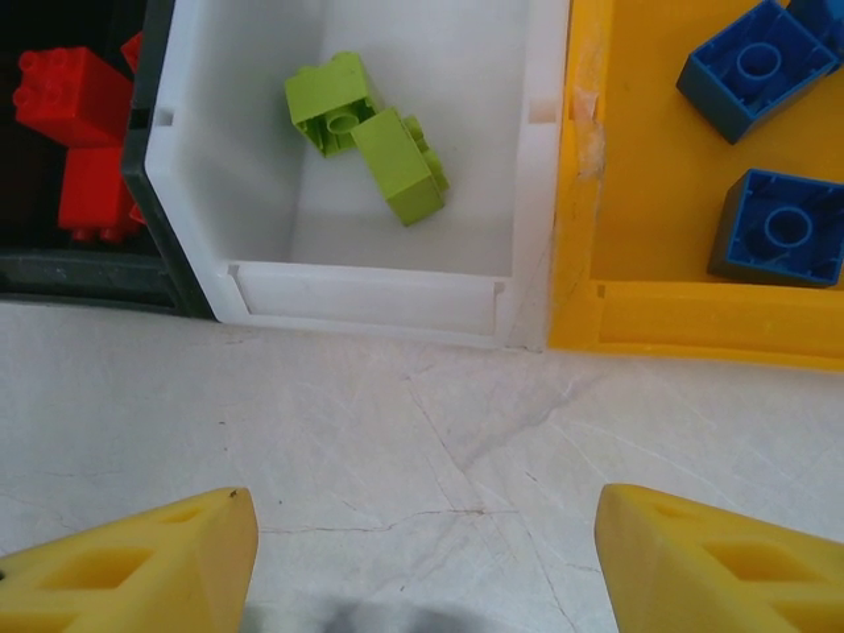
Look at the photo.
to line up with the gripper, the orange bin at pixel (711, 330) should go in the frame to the left.
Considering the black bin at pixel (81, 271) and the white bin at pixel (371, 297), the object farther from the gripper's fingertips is the black bin.
